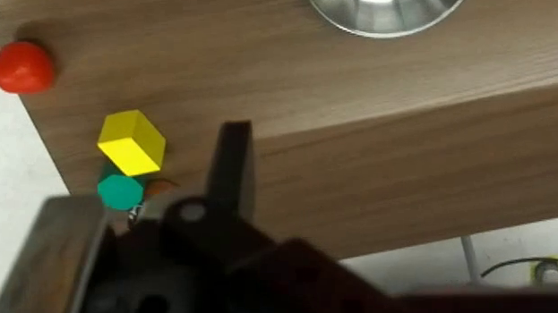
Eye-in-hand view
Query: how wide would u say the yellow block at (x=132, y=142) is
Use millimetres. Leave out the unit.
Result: 43
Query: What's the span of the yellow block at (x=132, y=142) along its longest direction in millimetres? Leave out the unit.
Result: 61
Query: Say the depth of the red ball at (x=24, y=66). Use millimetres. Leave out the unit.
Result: 489
